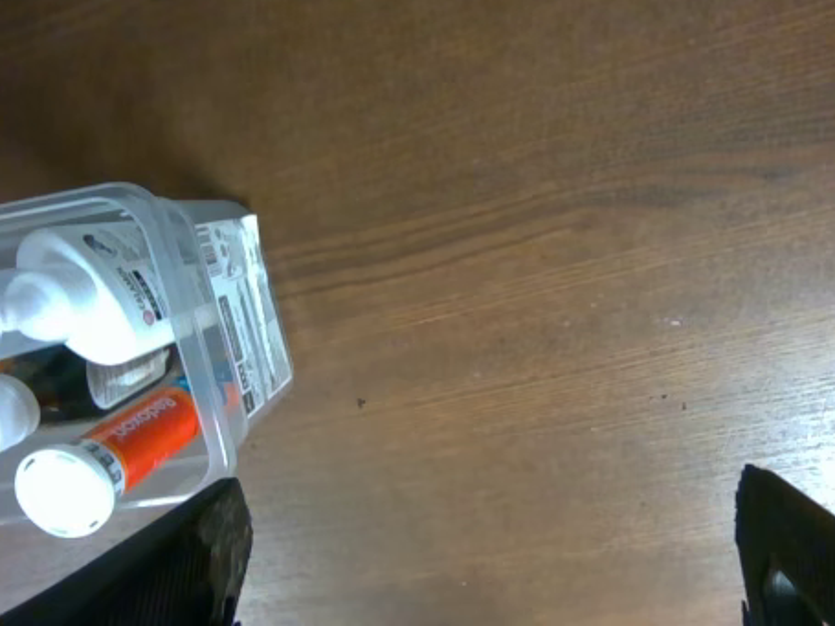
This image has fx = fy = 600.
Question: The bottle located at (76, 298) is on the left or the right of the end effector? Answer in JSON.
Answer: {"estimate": "left"}

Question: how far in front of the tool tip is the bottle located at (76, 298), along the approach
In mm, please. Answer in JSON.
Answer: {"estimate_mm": 130}

